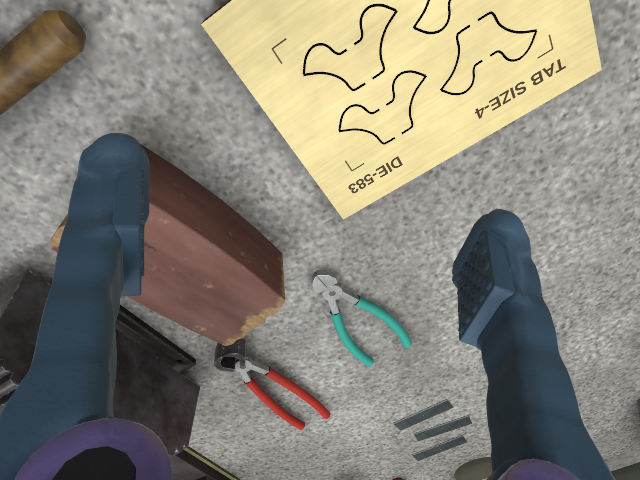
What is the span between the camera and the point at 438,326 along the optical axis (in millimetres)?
459

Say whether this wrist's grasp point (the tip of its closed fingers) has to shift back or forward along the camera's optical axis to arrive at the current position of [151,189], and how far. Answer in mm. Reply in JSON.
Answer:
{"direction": "forward", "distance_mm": 140}

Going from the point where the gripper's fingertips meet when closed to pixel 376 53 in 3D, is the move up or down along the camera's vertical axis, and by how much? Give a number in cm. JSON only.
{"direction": "up", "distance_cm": 11.0}

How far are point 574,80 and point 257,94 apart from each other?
0.221 m

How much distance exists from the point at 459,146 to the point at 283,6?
158mm

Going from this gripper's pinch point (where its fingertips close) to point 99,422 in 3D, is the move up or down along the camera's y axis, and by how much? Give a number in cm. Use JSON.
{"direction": "down", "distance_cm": 3.4}

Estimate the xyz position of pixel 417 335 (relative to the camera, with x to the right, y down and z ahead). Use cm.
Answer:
(10.8, 10.5, 46.4)

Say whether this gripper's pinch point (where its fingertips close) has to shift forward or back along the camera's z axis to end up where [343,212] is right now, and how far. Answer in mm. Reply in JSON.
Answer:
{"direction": "forward", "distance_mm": 202}

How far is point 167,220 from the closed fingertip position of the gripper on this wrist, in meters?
0.169

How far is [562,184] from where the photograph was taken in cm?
36.7

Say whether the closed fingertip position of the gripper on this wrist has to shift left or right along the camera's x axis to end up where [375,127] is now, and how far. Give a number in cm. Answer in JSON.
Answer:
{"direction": "right", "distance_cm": 4.1}

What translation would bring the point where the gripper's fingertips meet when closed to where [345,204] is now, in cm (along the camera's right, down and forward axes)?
(2.2, -1.9, 19.8)

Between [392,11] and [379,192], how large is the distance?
0.126 m

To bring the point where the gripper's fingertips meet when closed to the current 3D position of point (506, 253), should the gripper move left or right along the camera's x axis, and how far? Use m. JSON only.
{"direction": "right", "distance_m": 0.055}

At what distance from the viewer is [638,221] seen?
1.319 ft

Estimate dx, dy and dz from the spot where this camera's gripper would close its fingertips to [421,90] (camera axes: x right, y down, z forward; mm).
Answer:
(71, -93, 151)

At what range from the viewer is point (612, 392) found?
0.581 meters

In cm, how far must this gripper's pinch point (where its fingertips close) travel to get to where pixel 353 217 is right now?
23.0

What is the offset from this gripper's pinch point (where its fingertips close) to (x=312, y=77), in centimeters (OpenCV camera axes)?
(-0.4, -9.6, 13.8)

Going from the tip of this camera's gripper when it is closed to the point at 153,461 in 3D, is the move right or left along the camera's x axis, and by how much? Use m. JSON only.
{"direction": "left", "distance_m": 0.020}
